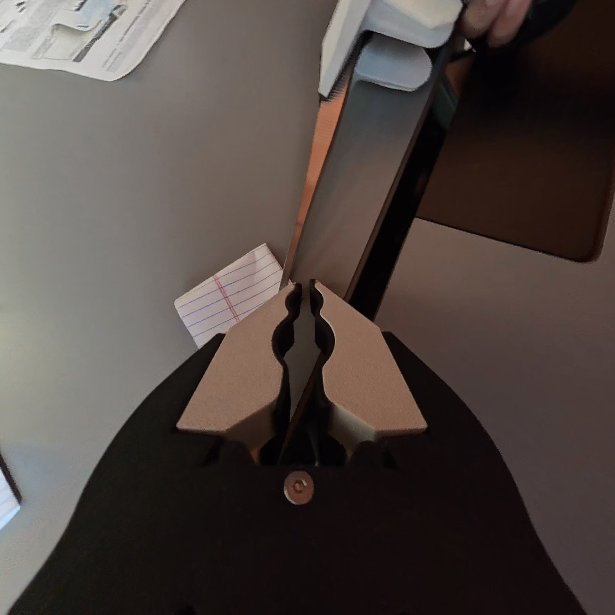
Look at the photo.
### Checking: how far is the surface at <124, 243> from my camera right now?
About 0.187 m.

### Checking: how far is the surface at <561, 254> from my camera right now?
About 0.139 m.

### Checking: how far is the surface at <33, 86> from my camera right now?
About 0.255 m.

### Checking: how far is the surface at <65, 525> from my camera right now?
About 0.140 m.

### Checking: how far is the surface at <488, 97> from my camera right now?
About 0.172 m.

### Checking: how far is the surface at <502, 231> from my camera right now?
About 0.147 m.

